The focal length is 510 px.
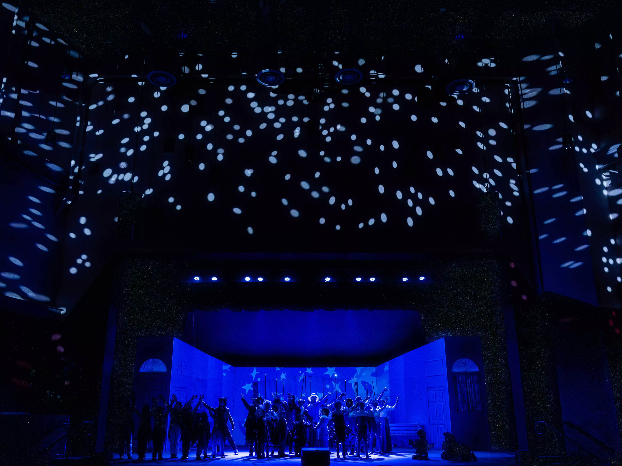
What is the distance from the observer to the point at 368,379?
493 inches

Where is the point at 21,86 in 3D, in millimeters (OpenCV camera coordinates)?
(-5316, -2699, 9571)

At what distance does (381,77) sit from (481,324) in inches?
216

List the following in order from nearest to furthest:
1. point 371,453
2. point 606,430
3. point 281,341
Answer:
point 606,430 < point 371,453 < point 281,341

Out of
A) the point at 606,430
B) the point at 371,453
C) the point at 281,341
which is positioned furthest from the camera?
the point at 281,341

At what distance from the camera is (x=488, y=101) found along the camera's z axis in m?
11.0

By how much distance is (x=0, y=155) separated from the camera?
8.87 m

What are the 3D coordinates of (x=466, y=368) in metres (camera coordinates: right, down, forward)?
(3.03, 2.63, 9.89)

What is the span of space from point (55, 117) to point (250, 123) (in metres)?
3.89

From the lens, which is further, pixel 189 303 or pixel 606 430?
pixel 189 303

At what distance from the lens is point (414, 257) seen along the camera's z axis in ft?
32.4

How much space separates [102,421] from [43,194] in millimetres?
4446

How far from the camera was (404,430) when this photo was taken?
36.6 feet

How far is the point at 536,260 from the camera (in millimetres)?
9680

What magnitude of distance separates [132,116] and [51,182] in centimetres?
211

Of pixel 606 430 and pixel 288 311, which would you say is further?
pixel 288 311

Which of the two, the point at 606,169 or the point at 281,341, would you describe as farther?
the point at 281,341

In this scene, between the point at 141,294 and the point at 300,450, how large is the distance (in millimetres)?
4436

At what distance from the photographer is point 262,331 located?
1149 cm

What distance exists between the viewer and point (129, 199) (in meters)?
8.88

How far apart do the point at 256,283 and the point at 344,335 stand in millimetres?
2752

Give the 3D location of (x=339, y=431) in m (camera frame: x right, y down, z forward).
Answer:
(0.49, 3.41, 8.79)

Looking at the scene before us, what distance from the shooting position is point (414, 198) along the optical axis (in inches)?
398
